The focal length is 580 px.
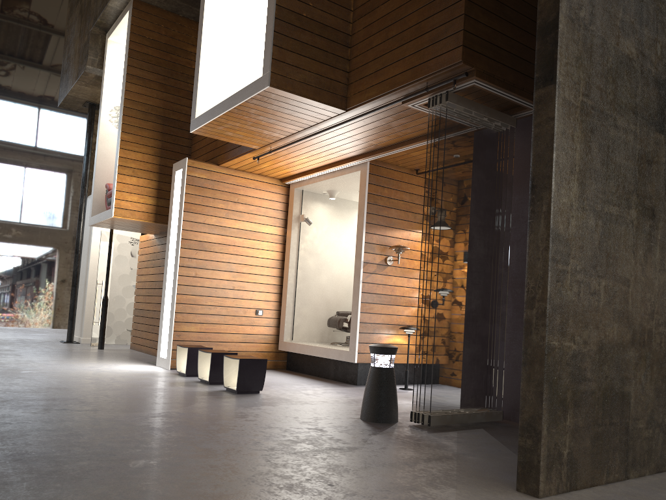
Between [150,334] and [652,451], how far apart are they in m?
8.62

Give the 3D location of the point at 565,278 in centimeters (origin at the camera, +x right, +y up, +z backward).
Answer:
(134, 0, -331)

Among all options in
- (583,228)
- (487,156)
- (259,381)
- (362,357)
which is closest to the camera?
(583,228)

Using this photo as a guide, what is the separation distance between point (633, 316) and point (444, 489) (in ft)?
5.64

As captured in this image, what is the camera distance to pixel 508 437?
486cm

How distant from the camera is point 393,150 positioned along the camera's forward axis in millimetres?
7120

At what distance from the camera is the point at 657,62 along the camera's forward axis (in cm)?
398

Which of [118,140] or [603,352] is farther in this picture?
[118,140]

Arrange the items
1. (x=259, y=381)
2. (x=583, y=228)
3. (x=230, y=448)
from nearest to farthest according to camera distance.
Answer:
(x=583, y=228), (x=230, y=448), (x=259, y=381)

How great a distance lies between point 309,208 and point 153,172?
102 inches

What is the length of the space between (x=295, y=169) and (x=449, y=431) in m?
4.96

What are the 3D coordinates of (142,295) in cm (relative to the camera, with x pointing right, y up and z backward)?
(-370, -33, -1120)

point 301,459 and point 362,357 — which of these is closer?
point 301,459

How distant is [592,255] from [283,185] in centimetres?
649

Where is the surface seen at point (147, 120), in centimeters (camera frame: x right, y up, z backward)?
(-298, 255, -929)

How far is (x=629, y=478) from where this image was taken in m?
3.69

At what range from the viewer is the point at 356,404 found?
6.11m

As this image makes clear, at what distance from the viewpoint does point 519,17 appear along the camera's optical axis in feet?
17.0

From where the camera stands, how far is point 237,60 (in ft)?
24.2

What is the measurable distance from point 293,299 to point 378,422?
4348 millimetres

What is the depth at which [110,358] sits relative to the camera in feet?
30.6

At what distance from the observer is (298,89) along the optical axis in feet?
18.7

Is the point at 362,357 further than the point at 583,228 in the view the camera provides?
Yes
